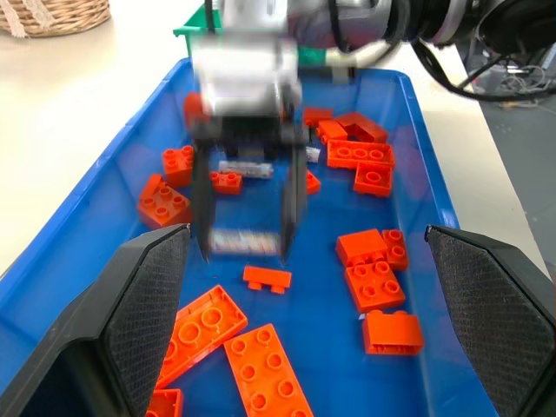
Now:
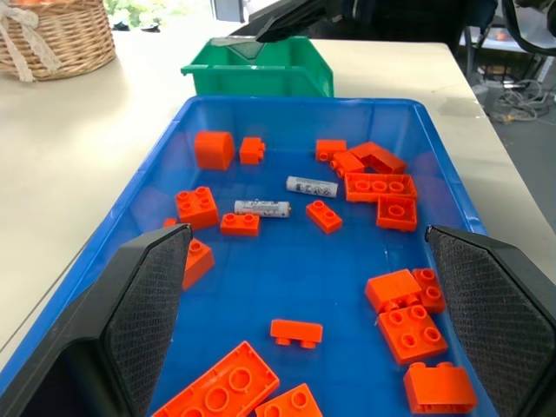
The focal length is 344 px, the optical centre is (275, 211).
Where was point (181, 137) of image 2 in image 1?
[169, 97]
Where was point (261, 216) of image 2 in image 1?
[243, 176]
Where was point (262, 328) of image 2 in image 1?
[236, 272]
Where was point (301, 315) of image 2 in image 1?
[274, 266]
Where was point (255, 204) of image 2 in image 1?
[239, 165]
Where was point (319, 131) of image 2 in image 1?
[306, 99]
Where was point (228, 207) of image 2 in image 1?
[213, 166]
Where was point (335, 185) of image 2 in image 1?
[318, 151]
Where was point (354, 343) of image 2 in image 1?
[320, 292]
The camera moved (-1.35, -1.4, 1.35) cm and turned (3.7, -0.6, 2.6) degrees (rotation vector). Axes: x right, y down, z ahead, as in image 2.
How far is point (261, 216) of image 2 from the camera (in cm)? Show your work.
In image 1: (243, 176)
Lens distortion: small
Without the rotation = (243, 176) rotated by (-3.7, 0.6, -2.6) degrees = (246, 200)
Disparity in y = 200 − 216 = -16 px
Pixels from centre = 200 − 211 = -11 px
Depth = (focal length × move down − pixels from centre × move ahead) ÷ disparity = (344 × (-1.4) − (-11) × 1.35) ÷ (-16) = (-481.6 − (-14.85)) ÷ (-16) = -466.75 ÷ (-16) = 29.2 cm
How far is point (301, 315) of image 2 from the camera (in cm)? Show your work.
In image 1: (274, 266)
Lens distortion: small
Without the rotation = (274, 266) rotated by (-3.7, 0.6, -2.6) degrees = (281, 289)
Disparity in y = 289 − 315 = -26 px
Pixels from centre = 289 − 211 = 78 px
Depth = (focal length × move down − pixels from centre × move ahead) ÷ disparity = (344 × (-1.4) − 78 × 1.35) ÷ (-26) = (-481.6 − 105.3) ÷ (-26) = -586.9 ÷ (-26) = 22.6 cm
